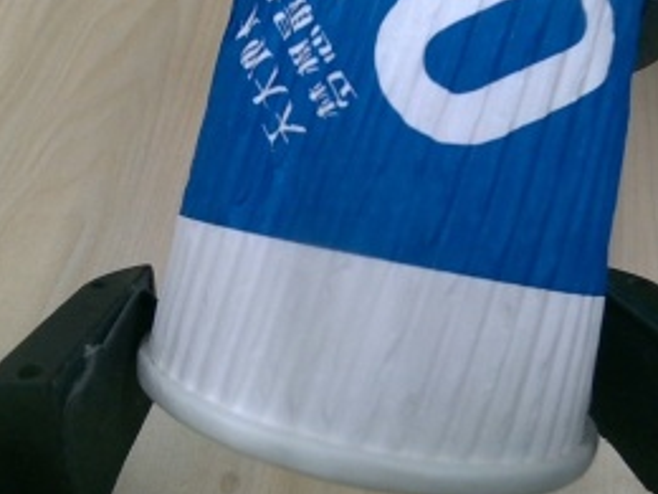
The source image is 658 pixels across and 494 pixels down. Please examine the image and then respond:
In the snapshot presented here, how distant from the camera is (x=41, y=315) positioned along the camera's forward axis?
19.1 centimetres

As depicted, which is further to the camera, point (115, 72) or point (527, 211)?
point (115, 72)

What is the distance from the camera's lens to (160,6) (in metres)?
0.26

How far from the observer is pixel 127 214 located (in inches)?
8.29

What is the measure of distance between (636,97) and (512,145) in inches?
8.82

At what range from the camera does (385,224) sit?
0.237 ft

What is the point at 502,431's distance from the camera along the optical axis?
7.2 cm

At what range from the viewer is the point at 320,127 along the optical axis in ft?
0.24

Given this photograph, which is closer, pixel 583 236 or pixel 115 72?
pixel 583 236

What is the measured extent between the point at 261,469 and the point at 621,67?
15.0 centimetres

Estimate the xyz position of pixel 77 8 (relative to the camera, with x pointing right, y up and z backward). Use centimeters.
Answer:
(-11.9, 11.2, -25.7)

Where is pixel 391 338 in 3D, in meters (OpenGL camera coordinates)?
(0.008, -0.012, -0.071)

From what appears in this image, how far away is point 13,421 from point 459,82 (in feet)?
0.23

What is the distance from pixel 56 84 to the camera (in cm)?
23.6

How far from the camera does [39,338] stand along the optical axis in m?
0.07

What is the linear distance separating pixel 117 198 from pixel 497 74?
0.574 feet

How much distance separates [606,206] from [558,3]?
0.091ft

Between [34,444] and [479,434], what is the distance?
55 mm

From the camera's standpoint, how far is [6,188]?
0.695 ft

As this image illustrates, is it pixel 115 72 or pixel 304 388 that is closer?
pixel 304 388

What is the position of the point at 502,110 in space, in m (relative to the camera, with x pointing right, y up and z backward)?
(0.023, 0.018, -0.073)
